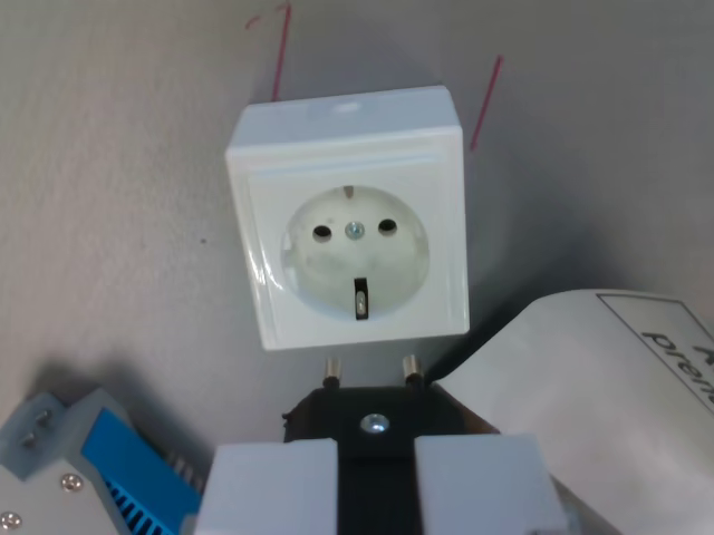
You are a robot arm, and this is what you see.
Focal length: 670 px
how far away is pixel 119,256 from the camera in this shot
About 23.7 centimetres.
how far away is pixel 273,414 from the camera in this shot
About 26.7 centimetres.
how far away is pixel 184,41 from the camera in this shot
About 20.5 centimetres.
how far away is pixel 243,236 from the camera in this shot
About 18.1 centimetres.
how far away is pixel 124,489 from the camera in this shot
About 24.0 centimetres.
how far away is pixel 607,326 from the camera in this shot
About 21.9 centimetres.
